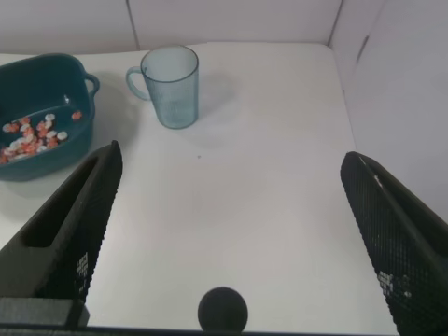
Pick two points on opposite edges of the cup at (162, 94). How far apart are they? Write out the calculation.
Real size: about 11.8 cm
Edge pixels: (162, 48), (162, 124)
Size in pixels = 124 - 48 = 76 px
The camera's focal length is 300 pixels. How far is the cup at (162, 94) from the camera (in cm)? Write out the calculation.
Depth = focal length * real size / size in pixels = 300 * 11.8 / 76 = 46.6 cm
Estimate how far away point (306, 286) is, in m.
0.368
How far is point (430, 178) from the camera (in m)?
0.309
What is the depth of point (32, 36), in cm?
65.8
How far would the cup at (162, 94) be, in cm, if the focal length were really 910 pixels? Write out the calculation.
Depth = focal length * real size / size in pixels = 910 * 11.8 / 76 = 141.3 cm
